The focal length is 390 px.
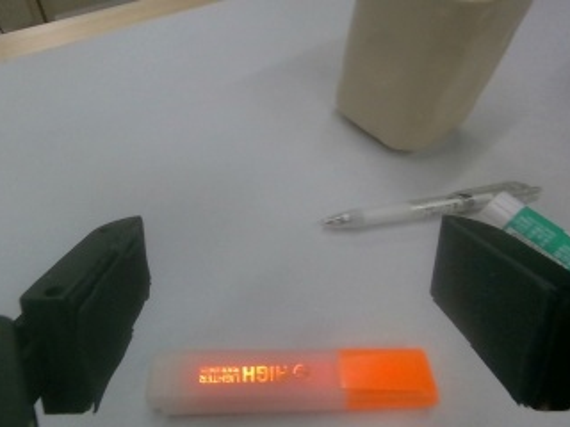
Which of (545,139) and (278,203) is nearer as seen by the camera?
(278,203)

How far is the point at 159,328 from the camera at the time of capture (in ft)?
0.602

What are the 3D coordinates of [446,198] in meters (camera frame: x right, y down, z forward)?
(0.099, -0.009, 0.247)

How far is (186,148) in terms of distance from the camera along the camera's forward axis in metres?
0.267

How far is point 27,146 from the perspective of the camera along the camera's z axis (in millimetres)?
252

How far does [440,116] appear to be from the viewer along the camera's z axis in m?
0.259

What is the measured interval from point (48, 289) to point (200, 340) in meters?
0.127

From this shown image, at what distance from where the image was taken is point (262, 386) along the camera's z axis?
0.159 metres

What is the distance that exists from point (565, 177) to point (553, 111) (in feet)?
0.277

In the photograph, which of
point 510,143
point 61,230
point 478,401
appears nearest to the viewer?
point 478,401

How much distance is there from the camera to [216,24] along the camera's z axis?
0.388 metres

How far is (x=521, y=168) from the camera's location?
0.946 ft

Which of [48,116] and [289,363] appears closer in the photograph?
[289,363]

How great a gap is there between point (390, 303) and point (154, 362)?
0.121 meters

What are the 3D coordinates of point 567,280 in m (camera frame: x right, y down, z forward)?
(0.047, 0.011, 0.068)

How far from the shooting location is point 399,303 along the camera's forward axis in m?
0.207

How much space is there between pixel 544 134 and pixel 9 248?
0.381 meters
